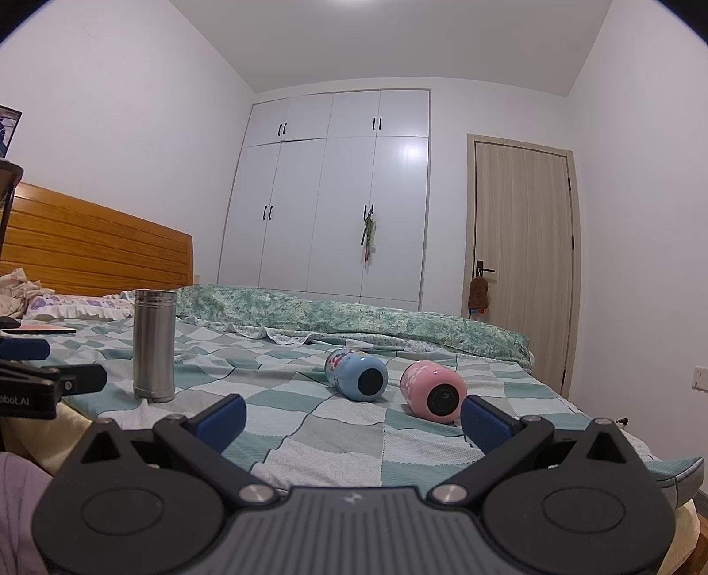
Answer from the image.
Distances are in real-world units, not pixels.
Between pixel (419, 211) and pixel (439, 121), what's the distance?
approximately 2.7 feet
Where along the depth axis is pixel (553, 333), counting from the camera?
approximately 6.6 feet
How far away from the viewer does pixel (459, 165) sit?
approximately 7.1 feet
